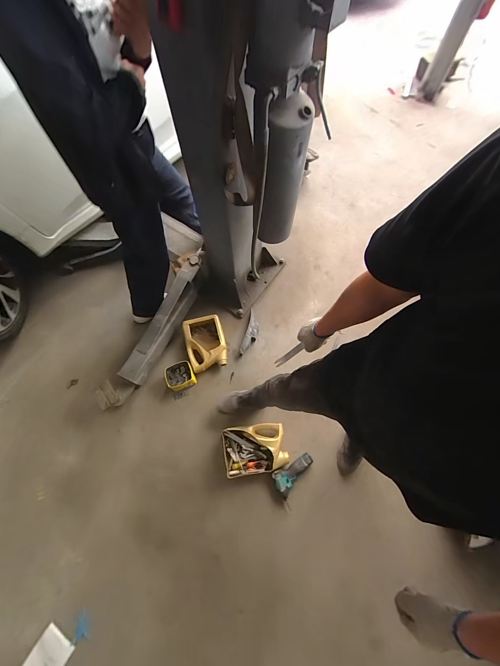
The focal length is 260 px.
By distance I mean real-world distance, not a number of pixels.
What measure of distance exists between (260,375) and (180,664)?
115.1 centimetres

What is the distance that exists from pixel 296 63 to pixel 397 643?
6.618ft

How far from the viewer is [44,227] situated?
4.240 ft

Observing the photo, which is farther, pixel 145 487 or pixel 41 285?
pixel 41 285

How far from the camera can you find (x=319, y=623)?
1043mm

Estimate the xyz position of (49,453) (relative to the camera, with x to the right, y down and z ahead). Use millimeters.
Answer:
(-976, 586, 1269)

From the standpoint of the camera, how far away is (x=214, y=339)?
58.69 inches

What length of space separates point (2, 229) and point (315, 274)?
1.611 metres

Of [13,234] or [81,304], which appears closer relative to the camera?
[13,234]

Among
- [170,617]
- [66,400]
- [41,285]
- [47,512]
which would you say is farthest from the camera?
[41,285]

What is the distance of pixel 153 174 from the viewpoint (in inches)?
36.52

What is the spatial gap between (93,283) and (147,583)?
1.478 meters

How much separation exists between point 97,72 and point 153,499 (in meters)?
1.524

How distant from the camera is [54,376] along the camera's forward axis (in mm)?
1443

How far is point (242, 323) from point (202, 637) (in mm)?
1354

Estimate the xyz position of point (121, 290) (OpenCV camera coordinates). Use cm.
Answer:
(-76.2, -25.1, 155.0)

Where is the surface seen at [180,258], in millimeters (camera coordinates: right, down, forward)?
(-446, -481, 1675)

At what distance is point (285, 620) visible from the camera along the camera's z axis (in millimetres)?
1040

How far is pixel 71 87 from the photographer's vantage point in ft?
1.919

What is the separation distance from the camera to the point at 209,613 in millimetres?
1047

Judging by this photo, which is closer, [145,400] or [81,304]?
[145,400]

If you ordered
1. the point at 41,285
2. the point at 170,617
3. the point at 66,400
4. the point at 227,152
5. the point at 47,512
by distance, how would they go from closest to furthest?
the point at 227,152, the point at 170,617, the point at 47,512, the point at 66,400, the point at 41,285

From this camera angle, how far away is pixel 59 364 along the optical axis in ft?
4.804
